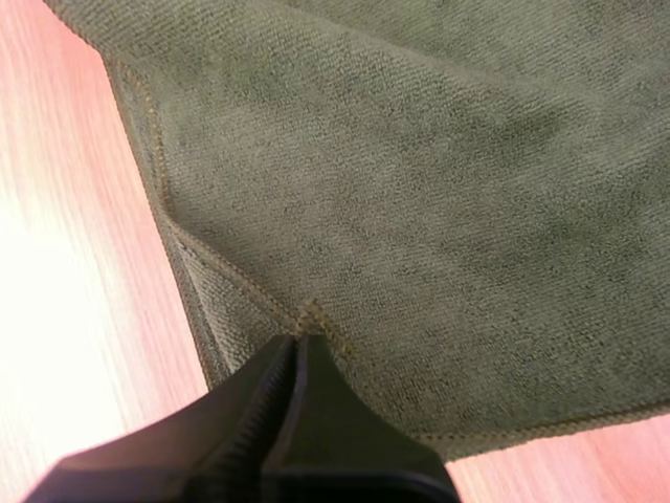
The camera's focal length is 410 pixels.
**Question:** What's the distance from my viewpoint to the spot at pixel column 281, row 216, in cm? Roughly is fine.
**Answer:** 20 cm

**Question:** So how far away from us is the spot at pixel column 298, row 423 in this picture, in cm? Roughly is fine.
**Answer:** 7 cm

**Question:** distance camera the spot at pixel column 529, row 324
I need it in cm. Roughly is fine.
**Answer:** 19 cm

